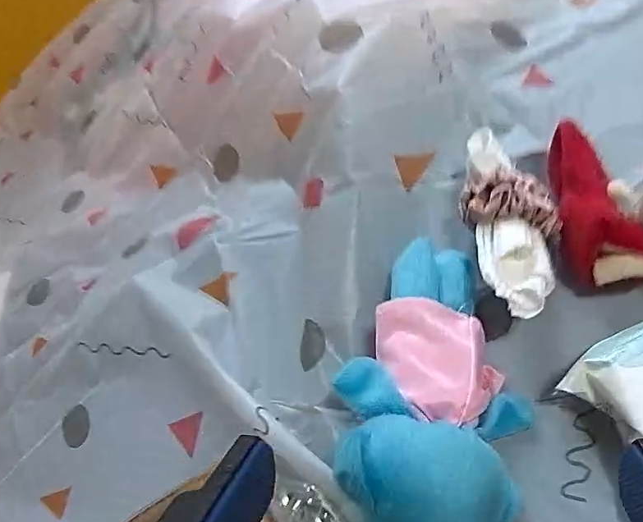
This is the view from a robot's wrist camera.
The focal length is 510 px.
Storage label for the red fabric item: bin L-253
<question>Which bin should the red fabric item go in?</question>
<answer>The red fabric item should go in bin L-253.</answer>
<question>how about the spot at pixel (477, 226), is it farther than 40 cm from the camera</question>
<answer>no</answer>
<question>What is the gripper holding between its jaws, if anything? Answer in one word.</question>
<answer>Nothing</answer>
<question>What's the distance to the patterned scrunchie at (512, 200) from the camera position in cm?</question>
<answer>23.3 cm</answer>
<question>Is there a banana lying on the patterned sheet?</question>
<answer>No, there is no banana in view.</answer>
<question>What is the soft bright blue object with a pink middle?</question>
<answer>It is a plush toy wearing a pink outfit.</answer>
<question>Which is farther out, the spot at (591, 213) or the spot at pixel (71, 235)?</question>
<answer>the spot at pixel (71, 235)</answer>
